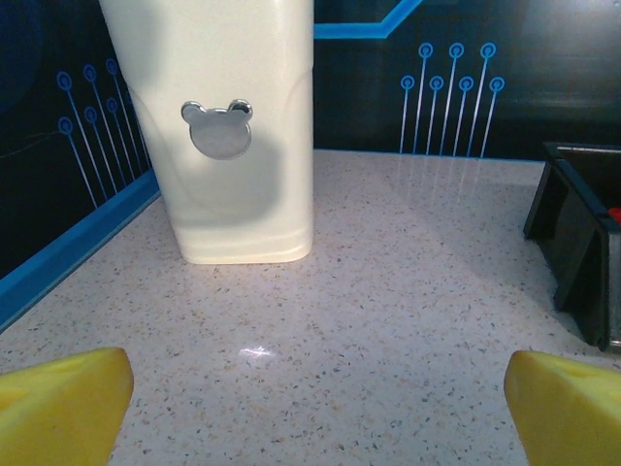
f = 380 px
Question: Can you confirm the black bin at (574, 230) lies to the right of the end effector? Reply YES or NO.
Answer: YES

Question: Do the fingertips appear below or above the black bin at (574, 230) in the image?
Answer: Below

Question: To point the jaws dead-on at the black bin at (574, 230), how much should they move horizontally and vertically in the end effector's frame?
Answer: Right 17.8 centimeters; down 4.3 centimeters

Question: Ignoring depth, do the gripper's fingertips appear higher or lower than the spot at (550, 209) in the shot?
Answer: Lower

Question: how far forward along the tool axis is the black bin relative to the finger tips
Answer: About 16.6 centimeters

